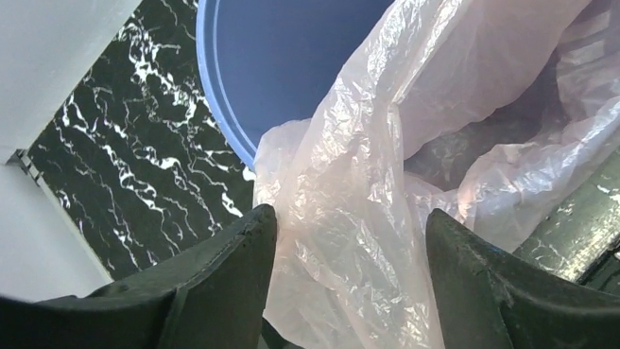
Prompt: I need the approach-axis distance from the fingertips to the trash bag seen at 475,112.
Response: about 0.140 m

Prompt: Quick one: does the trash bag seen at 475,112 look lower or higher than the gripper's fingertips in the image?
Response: higher

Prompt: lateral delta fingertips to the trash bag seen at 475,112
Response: right 0.091 m

